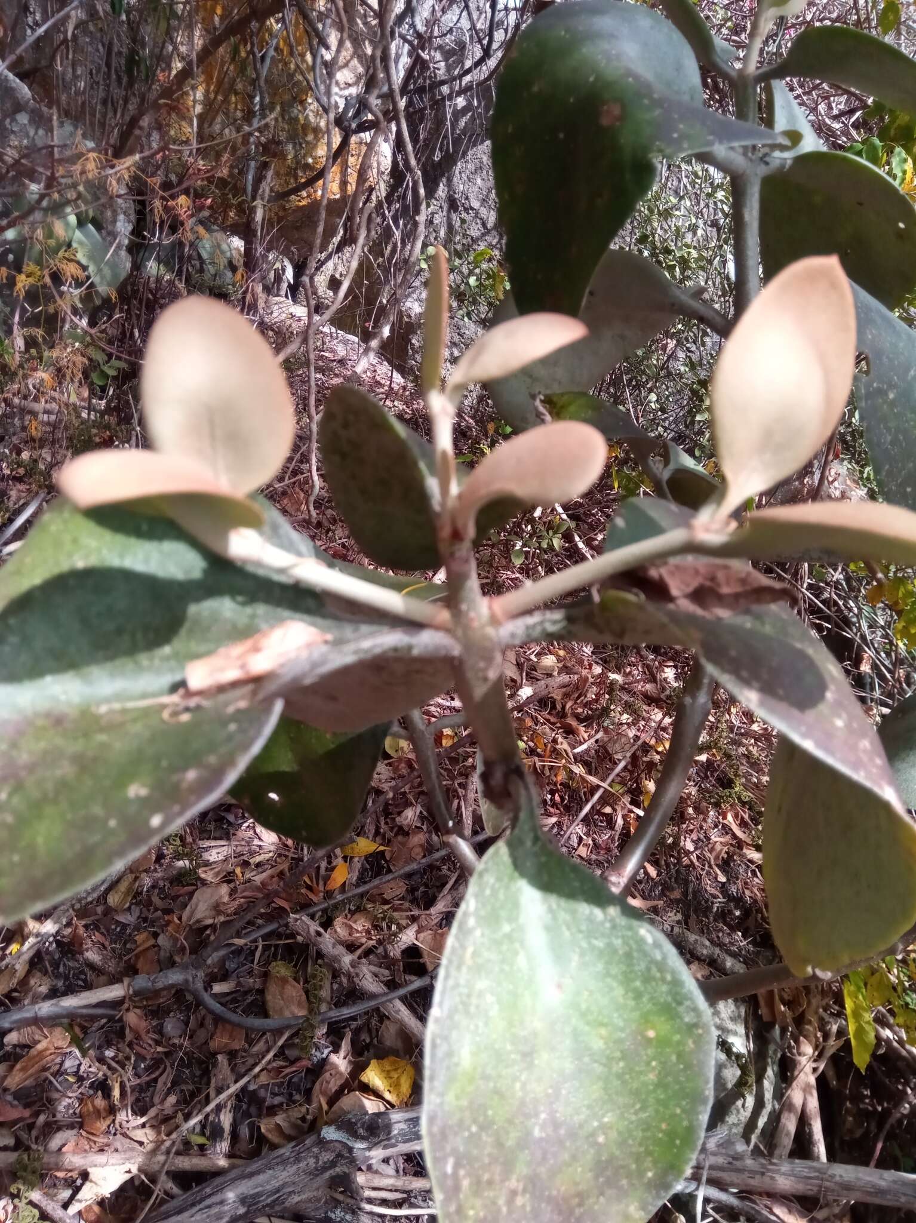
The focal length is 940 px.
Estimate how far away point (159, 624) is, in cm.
20.8
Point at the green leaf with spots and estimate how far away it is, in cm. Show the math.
Position in the image: (728, 647)
Endpoints: (606, 548), (893, 786)
Apparent span = sqrt((893 - 606)**2 + (786 - 548)**2) = 373 px
True span ~ 8.0 cm
Distance = focal length * true span / apparent span = 940 * 8.0 / 373 = 20.2 cm
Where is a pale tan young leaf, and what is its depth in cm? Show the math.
Position in the image: (783, 375)
Endpoints: (731, 507), (829, 256)
Apparent span = sqrt((829 - 731)**2 + (507 - 256)**2) = 269 px
True span ~ 5.1 cm
Distance = focal length * true span / apparent span = 940 * 5.1 / 269 = 17.8 cm
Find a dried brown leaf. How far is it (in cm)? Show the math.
Position in the image: (707, 586)
Endpoints: (625, 580), (792, 592)
Apparent span = sqrt((792 - 625)**2 + (592 - 580)**2) = 167 px
True span ~ 3.8 cm
Distance = focal length * true span / apparent span = 940 * 3.8 / 167 = 21.4 cm
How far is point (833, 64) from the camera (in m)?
0.315
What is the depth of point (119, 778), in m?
0.187
